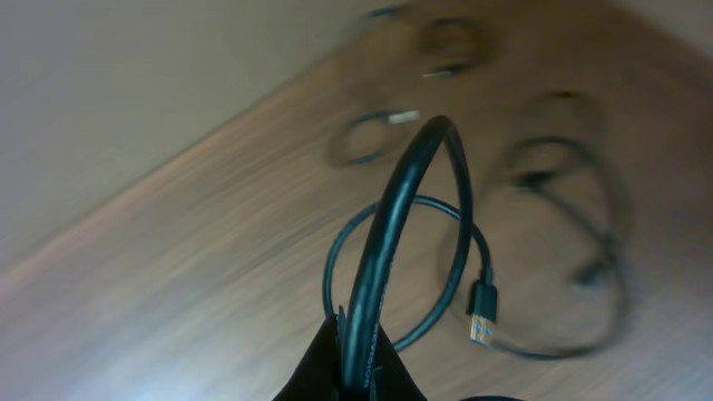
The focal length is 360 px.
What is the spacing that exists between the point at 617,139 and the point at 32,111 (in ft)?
2.21

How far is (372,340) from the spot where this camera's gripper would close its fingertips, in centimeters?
2.7

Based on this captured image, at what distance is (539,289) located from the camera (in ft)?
1.25

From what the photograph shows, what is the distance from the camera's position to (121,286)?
493mm

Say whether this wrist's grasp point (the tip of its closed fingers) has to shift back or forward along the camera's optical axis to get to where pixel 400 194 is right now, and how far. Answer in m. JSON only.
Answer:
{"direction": "back", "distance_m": 0.019}

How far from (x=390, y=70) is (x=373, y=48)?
2.15 inches

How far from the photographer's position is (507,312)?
1.243 ft

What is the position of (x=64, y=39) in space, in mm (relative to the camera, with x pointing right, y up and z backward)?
(-299, 166, -371)

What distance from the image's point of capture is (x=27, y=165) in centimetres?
44.6

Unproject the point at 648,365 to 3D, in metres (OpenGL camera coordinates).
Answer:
(0.278, -0.156, -0.336)

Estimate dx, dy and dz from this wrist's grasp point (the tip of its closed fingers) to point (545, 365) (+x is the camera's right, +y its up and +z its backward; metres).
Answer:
(0.190, -0.129, -0.259)

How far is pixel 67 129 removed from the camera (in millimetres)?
440

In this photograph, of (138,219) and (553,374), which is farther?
(138,219)

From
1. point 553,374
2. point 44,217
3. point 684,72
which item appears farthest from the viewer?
point 44,217

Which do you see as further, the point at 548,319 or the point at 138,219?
the point at 138,219

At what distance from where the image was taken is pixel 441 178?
17.77 inches

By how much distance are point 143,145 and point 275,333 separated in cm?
32.8

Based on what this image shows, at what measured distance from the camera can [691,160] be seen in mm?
395

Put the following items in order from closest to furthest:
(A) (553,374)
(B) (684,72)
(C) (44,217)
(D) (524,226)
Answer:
(A) (553,374) → (D) (524,226) → (B) (684,72) → (C) (44,217)

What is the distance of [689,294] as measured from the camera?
350 millimetres

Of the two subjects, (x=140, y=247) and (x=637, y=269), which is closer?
(x=637, y=269)

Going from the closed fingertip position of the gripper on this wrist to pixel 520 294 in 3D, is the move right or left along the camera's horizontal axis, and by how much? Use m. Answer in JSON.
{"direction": "right", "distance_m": 0.179}

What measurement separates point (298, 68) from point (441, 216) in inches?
12.68

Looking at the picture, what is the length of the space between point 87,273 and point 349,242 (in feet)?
1.27

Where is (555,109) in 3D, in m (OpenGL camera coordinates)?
(0.256, 0.114, -0.453)

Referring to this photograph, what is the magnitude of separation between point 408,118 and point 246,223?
10.30 inches

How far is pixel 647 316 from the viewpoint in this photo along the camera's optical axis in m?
0.35
